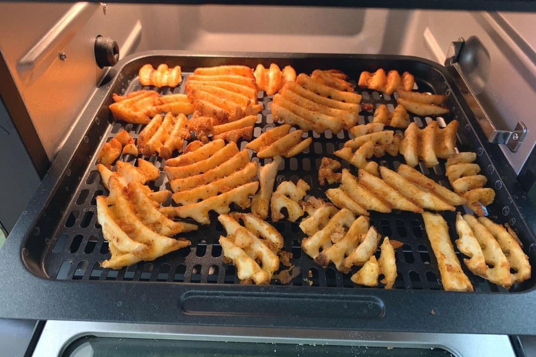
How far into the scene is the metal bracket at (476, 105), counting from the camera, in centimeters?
38.2

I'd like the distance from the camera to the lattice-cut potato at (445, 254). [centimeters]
31.0

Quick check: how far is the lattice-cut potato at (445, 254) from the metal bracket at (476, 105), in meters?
0.119

